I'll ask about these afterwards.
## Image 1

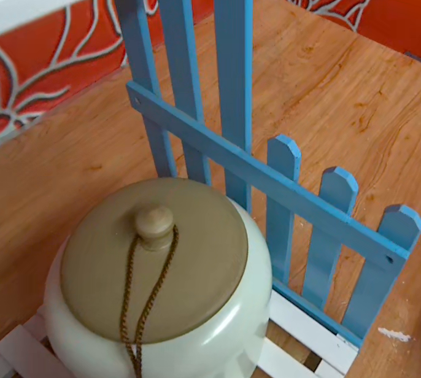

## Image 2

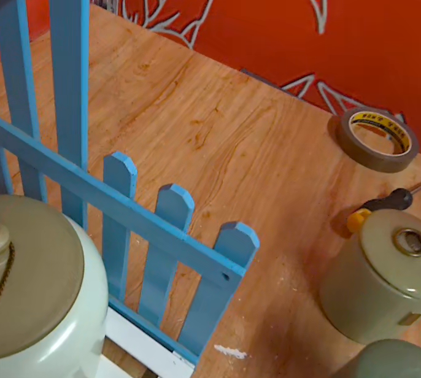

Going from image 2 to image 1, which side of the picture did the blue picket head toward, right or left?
right
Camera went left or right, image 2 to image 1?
left
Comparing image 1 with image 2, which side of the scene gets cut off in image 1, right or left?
right
